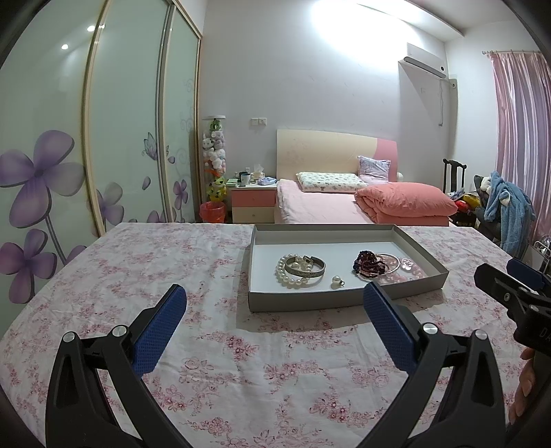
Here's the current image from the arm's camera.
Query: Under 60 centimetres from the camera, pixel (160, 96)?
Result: nope
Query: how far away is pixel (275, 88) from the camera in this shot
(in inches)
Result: 76.8 inches
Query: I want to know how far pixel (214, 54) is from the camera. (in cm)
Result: 174.0 centimetres
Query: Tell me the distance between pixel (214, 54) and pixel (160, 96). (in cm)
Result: 113.4 centimetres
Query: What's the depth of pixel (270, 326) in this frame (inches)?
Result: 9.2 inches
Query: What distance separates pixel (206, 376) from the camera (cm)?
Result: 16.2 centimetres
